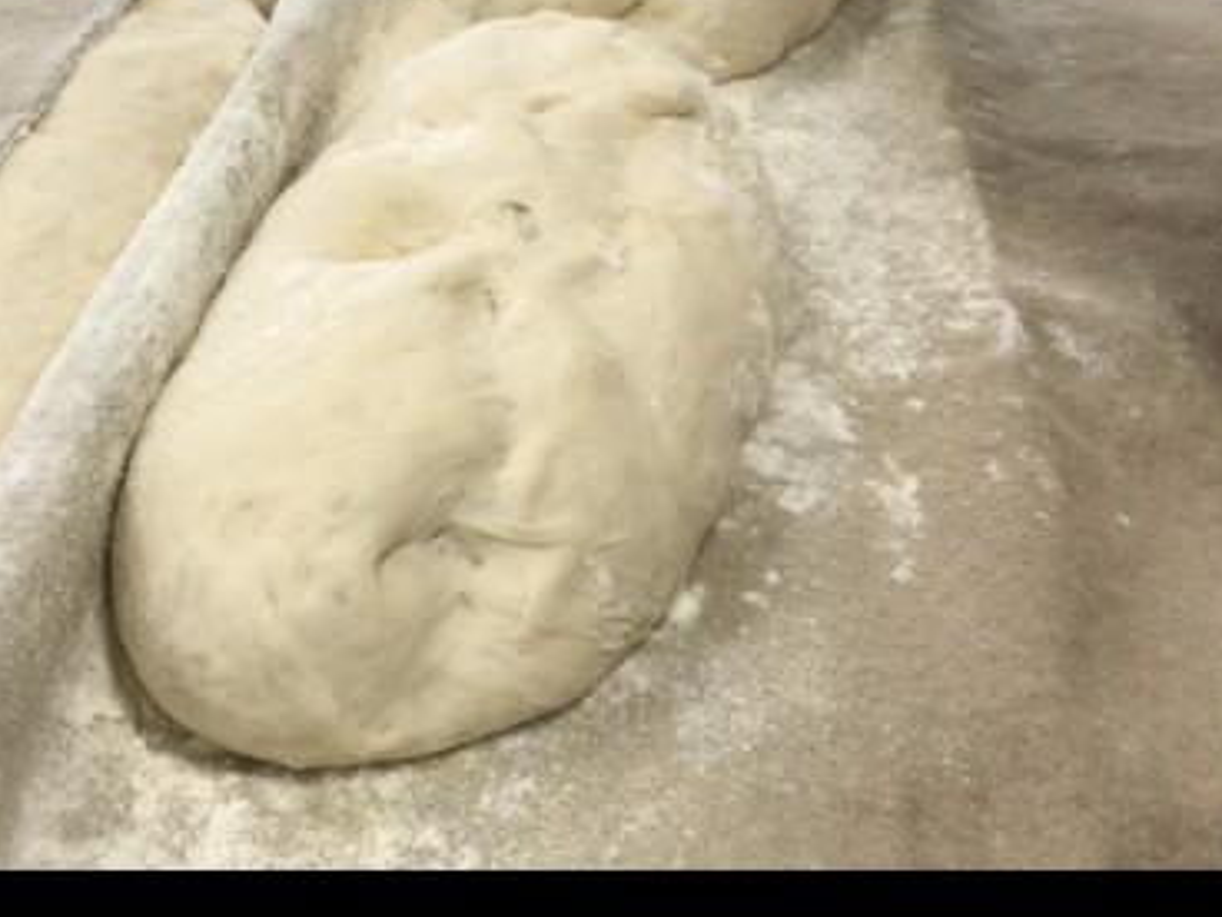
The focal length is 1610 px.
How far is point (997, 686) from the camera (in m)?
0.450
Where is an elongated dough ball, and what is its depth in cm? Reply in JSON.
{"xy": [453, 407], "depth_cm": 44.0}
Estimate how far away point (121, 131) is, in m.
0.593
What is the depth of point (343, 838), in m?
0.434
